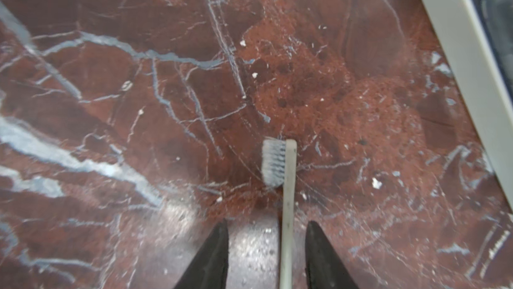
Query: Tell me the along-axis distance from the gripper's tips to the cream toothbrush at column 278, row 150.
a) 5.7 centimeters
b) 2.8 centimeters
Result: b
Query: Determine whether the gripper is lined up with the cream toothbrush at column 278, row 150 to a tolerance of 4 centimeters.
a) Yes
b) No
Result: a
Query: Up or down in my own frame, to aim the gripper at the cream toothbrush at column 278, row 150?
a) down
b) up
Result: b
